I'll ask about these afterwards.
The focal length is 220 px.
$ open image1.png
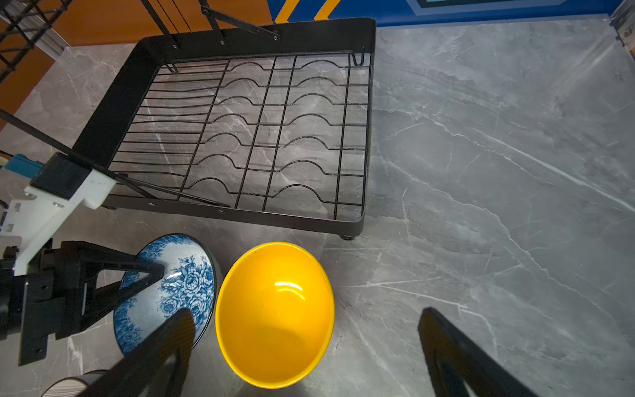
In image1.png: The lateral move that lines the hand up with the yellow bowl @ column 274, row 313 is 4 centimetres left.
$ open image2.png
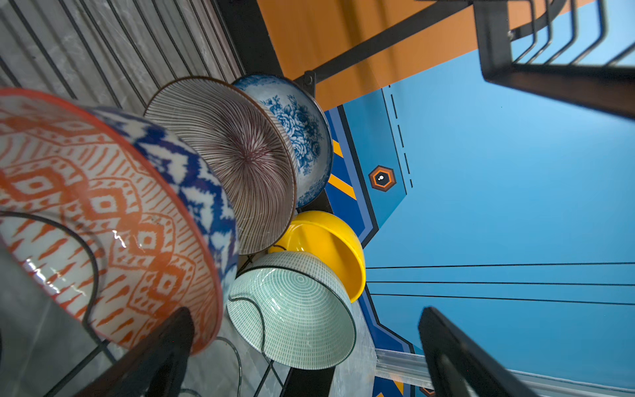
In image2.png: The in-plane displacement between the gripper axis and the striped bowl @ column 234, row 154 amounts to 6 centimetres left and 3 centimetres up.
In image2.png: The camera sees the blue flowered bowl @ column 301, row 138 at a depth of 24 centimetres.
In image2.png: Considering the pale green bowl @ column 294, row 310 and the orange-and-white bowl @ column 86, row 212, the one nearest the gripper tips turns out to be the orange-and-white bowl.
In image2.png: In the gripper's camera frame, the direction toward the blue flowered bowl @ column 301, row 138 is up.
